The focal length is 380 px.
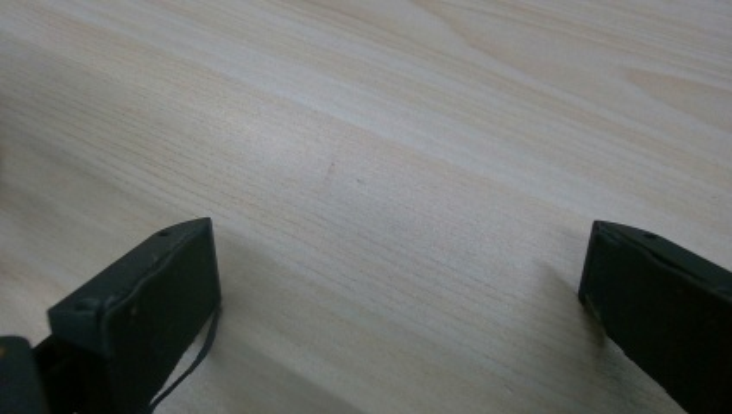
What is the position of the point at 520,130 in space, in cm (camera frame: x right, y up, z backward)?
(5.1, 2.5, -12.2)

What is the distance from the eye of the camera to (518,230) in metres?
0.106

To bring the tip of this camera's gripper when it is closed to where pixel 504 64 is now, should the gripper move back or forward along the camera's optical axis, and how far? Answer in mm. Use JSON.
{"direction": "forward", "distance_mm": 23}

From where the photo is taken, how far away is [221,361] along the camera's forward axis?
0.300 feet

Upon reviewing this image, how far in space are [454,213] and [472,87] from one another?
50mm

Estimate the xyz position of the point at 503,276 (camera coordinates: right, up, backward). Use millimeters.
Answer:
(37, -19, -101)

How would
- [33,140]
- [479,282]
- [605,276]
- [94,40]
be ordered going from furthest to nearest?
[94,40], [33,140], [479,282], [605,276]

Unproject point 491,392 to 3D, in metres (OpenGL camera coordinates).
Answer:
(0.030, -0.044, -0.088)

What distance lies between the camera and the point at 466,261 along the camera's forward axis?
10.3 cm

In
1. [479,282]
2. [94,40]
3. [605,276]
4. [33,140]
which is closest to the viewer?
[605,276]

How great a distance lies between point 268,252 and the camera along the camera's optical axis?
0.103 metres

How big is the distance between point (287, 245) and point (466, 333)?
0.053 m

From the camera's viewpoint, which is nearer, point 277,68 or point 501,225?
point 501,225

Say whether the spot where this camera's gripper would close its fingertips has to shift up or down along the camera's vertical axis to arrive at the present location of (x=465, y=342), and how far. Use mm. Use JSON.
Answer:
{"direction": "down", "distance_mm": 27}

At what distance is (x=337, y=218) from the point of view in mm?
108

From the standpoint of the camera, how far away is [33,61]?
0.136 m

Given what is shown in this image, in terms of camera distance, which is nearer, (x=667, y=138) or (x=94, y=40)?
(x=667, y=138)

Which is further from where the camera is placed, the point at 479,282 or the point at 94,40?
the point at 94,40

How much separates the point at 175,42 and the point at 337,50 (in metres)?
0.062

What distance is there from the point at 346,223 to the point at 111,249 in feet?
0.216

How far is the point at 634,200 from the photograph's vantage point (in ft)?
0.363

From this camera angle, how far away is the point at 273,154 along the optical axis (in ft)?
0.386

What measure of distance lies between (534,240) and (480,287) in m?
0.021

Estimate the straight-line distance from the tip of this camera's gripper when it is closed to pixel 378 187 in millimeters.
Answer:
13

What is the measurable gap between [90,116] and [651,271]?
16.0cm

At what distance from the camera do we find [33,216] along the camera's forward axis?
0.355ft

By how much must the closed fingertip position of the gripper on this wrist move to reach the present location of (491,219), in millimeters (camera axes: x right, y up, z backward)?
(27, 3, 4)
